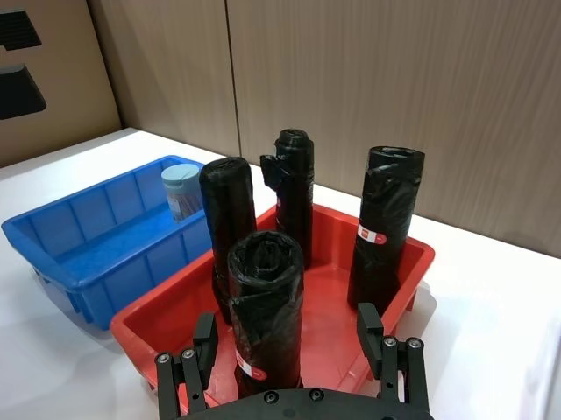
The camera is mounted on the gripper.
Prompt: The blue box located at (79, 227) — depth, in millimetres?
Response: 444mm.

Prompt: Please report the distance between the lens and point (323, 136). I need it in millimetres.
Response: 540mm.

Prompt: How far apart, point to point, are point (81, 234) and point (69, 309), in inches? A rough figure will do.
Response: 5in.

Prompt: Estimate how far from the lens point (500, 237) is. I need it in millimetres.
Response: 446mm.

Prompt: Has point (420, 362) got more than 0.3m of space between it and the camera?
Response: No.

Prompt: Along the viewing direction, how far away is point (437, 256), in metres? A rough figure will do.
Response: 0.43m.

